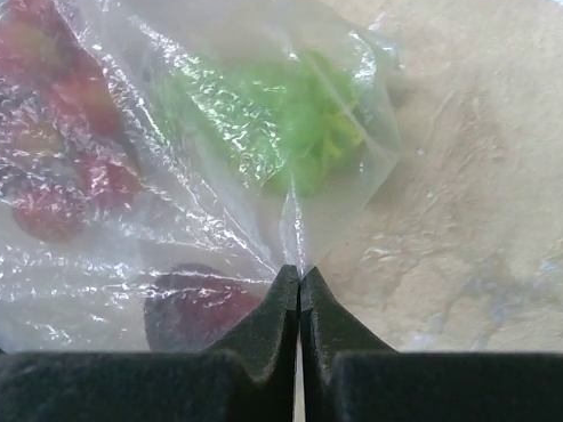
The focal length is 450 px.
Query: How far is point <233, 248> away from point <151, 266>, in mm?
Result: Estimated: 47 mm.
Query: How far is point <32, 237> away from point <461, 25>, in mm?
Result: Estimated: 243 mm.
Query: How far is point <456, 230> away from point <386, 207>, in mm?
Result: Estimated: 34 mm.
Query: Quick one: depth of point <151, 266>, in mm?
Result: Close to 215 mm.
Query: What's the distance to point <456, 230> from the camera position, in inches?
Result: The depth is 7.5 in.
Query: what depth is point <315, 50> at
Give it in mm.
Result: Looks like 204 mm.
